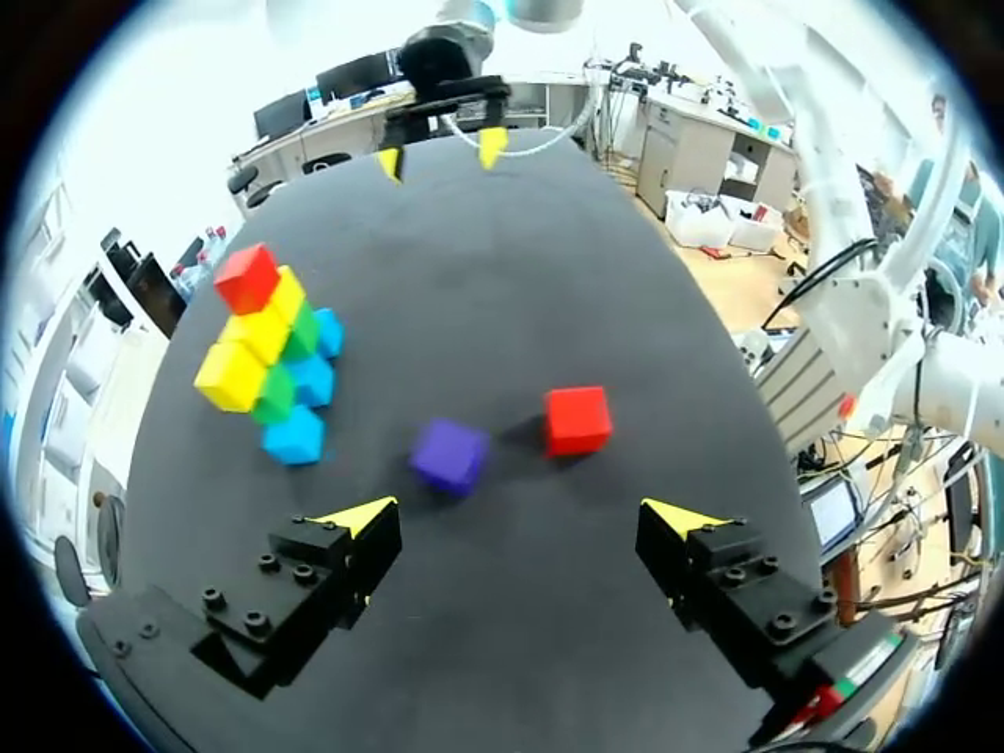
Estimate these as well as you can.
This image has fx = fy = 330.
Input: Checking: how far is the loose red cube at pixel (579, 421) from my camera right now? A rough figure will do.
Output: The loose red cube at pixel (579, 421) sits about 18 cm away.
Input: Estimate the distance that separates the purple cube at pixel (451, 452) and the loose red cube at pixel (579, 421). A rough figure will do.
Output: Somewhere around 7 cm.
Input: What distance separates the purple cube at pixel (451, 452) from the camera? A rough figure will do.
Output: Looks like 17 cm.
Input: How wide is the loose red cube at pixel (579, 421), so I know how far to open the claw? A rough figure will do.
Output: Around 4 cm across.
